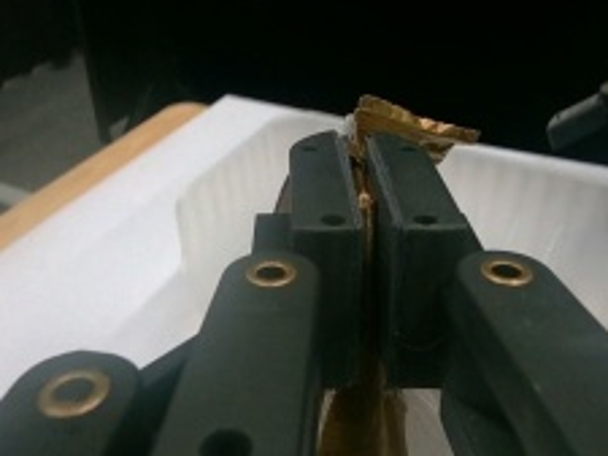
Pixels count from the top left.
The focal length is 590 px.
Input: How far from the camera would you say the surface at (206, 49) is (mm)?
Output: 1430 mm.
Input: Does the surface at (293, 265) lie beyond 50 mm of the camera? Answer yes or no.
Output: Yes.
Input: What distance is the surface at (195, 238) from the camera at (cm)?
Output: 34.9 cm.
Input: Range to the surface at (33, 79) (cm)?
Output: 247.6 cm.
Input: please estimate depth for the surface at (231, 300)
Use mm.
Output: 71 mm.
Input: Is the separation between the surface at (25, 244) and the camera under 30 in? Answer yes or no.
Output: Yes.
